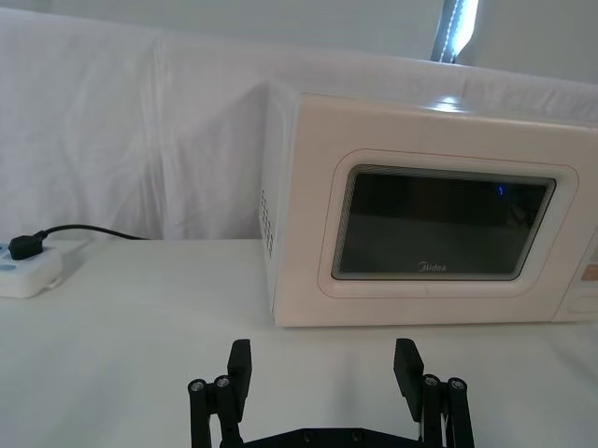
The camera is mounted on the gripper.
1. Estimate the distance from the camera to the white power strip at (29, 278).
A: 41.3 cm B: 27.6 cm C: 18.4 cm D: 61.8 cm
A: 41.3 cm
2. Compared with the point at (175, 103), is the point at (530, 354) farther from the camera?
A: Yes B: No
B: No
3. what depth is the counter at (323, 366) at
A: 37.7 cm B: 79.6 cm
A: 37.7 cm
